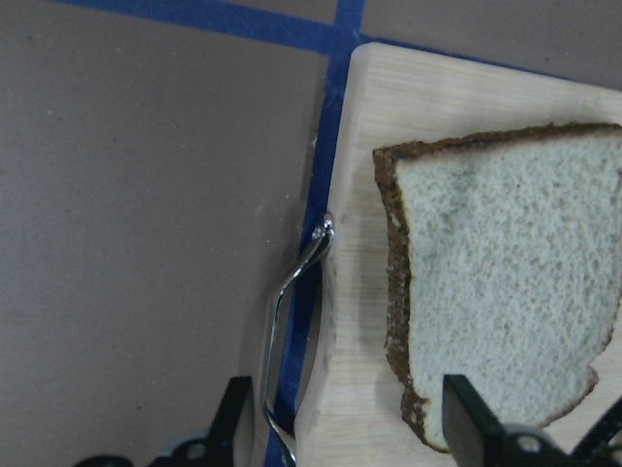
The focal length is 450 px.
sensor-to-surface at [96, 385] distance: 17.4 cm
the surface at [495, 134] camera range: 16.3 cm
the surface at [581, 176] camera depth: 16.9 cm
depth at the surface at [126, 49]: 14.5 cm
